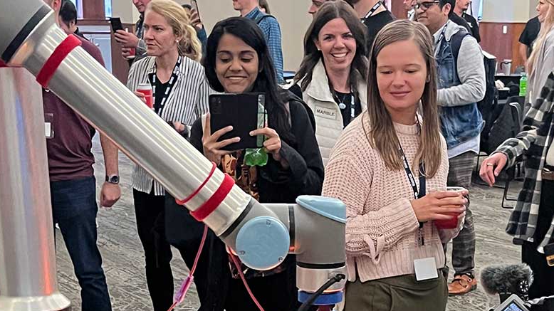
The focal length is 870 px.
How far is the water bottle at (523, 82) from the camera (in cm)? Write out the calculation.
Edges: (523, 72), (522, 96)
Physical size ≈ 22.1 cm
Apparent size = √((523 − 522)² + (96 − 72)²) = 24 px
Depth = focal length × physical size ÷ apparent size = 870 × 22.1 ÷ 24 = 801.1 cm
